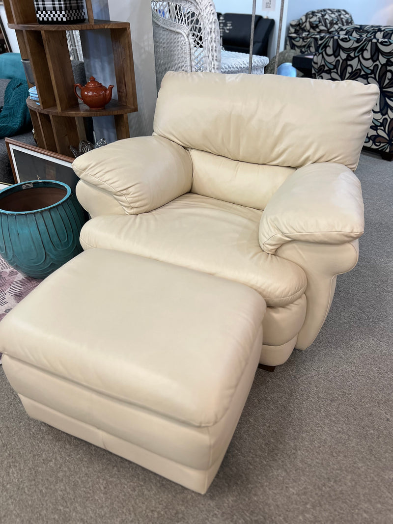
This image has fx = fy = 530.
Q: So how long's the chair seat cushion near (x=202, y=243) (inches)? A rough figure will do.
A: Best guess, 27 in.
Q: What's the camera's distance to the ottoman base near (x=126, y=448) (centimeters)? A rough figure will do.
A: It's about 134 cm away.
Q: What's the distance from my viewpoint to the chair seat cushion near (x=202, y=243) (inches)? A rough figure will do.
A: Roughly 63 in.
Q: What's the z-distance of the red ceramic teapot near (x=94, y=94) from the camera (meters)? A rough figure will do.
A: The depth is 2.05 m.
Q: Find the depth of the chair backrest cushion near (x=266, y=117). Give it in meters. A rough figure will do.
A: I'd say 1.75 m.
